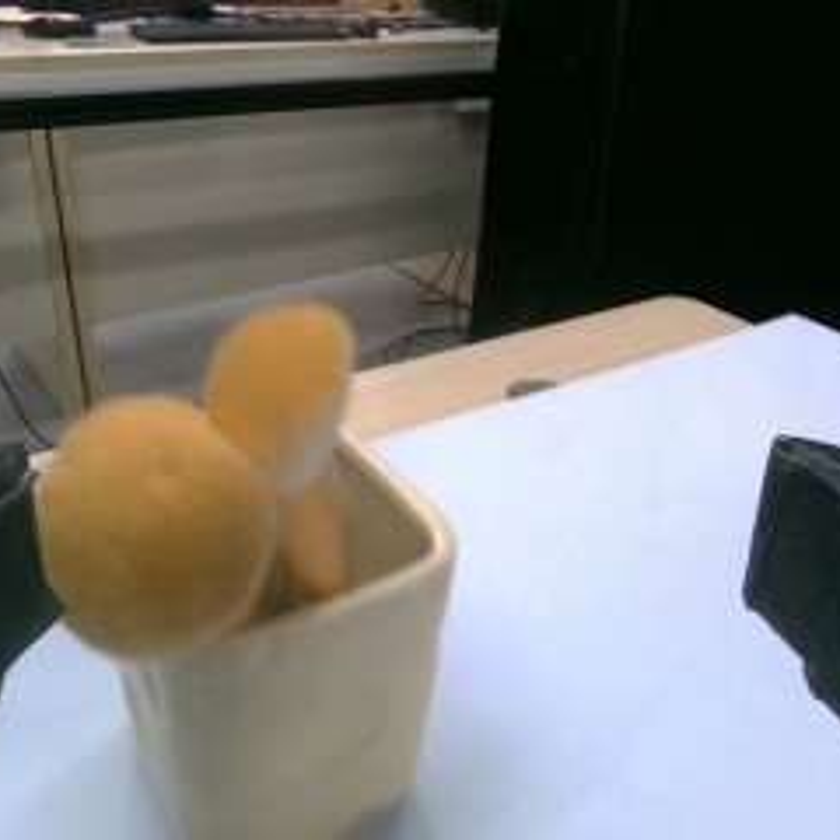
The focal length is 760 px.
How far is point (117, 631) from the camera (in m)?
0.120
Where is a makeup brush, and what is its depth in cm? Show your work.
Position in the image: (155, 516)
Edge pixels: (139, 395), (175, 648)
Apparent span = sqrt((175 - 139)^2 + (648 - 395)^2) = 256 px
Actual span ≈ 4.2 cm
Depth = focal length * actual span / apparent span = 760 * 4.2 / 256 = 12.5 cm
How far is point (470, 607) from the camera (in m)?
0.326
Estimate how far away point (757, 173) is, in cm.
114.4
